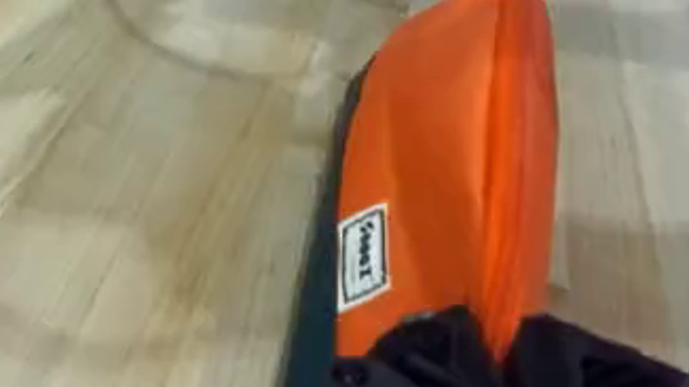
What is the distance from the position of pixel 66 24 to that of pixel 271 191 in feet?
0.466

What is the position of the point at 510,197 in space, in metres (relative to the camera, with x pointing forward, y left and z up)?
(0.221, -0.047, -0.002)

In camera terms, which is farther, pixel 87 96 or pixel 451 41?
pixel 87 96

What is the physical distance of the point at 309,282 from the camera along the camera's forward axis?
29.7 centimetres

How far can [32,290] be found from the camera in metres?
0.261

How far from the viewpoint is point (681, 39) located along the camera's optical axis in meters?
0.541

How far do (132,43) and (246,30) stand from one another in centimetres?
6.3

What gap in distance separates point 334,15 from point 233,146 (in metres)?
0.140

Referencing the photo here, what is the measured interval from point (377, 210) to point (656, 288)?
6.22 inches

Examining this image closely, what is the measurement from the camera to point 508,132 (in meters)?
0.234

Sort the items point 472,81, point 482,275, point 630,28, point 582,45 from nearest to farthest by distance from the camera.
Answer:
point 482,275 → point 472,81 → point 582,45 → point 630,28

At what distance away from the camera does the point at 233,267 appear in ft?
0.962

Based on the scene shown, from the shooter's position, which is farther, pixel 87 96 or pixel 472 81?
pixel 87 96

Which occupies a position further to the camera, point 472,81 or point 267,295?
point 267,295

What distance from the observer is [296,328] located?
0.280 m

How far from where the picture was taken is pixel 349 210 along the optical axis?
27.2 centimetres

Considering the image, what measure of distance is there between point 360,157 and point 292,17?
176 millimetres

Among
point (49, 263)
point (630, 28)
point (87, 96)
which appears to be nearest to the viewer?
point (49, 263)

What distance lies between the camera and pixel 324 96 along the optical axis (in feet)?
1.283

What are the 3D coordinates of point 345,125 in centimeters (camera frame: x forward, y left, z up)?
(37.6, 0.0, 3.2)

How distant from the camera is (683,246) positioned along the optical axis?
1.228ft

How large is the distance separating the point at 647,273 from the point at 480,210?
0.551ft

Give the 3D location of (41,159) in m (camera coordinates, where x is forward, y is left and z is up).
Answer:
(0.309, 0.123, 0.014)
